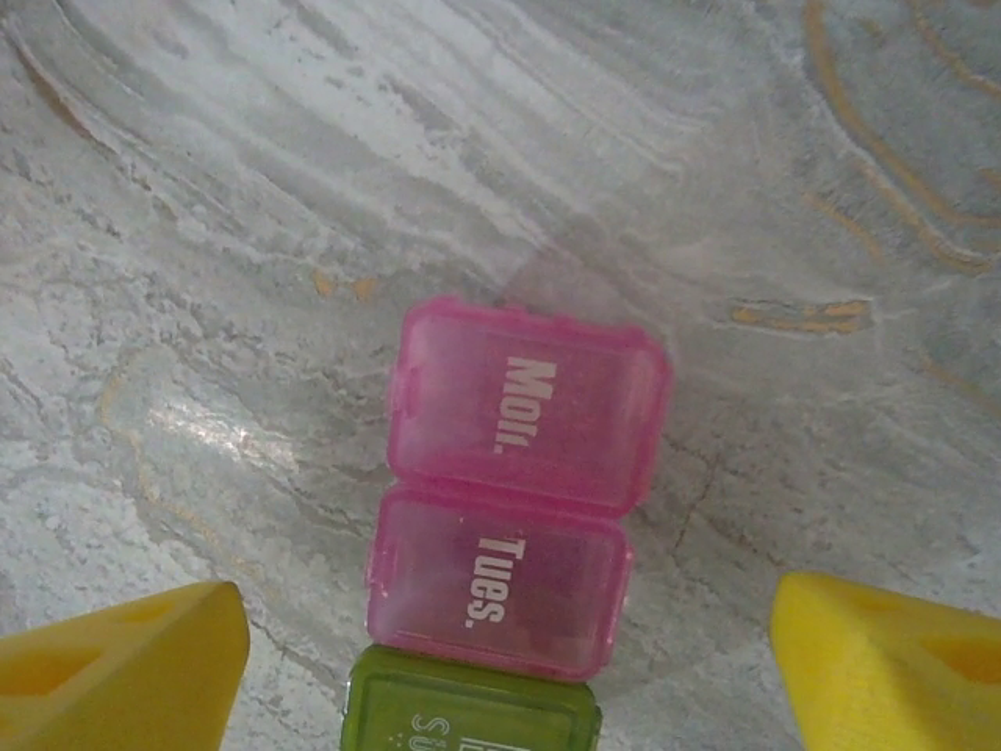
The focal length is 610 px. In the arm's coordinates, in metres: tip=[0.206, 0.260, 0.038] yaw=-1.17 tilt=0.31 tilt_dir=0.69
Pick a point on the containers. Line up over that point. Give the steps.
Containers: pixel (523, 423)
Spot straight below the gripper: (510, 600)
Gap right in the image ≈ 0.002 m
Gap up in the image ≈ 0.028 m
Image right, in the arm's axes = (cos(yaw), sin(yaw)) = (cos(-1.17), sin(-1.17)) = (0.390, -0.921)
Image up, in the arm's axes = (-sin(yaw), cos(yaw)) = (0.921, 0.390)
Move = gap right × image right + gap up × image up = 0.002 × (0.390, -0.921) + 0.028 × (0.921, 0.390) = (0.027, 0.009) m
Goal = tip + move = (0.206, 0.260) + (0.027, 0.009) = (0.233, 0.269) m
Distance to move = √(0.027² + 0.009²) = 0.028 m
Already lined up (within 0.02 m)? 0.028 ≥ 0.02, so no
